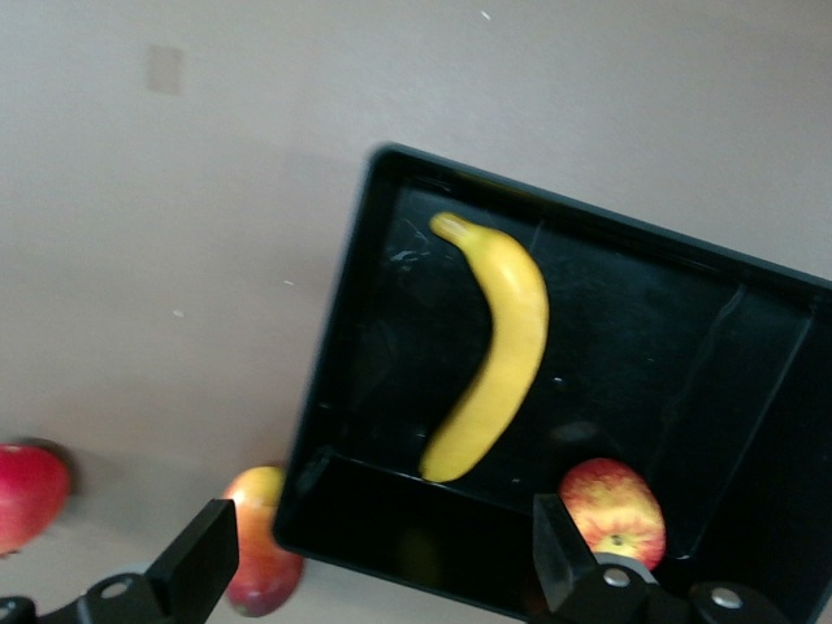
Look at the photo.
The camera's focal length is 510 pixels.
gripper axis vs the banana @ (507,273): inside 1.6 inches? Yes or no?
No
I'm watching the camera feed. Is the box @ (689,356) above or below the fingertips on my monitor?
Above
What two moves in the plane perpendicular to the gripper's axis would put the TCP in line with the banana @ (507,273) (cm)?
Right 6.5 centimetres, up 7.6 centimetres
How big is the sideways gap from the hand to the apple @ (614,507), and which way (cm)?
Right 13.5 centimetres
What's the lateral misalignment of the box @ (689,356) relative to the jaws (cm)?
Right 20.4 centimetres
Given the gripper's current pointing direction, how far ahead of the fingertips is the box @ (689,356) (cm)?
19.8 centimetres
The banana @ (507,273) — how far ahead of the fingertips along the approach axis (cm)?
16.0 centimetres
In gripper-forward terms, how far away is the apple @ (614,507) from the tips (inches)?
6.0 inches
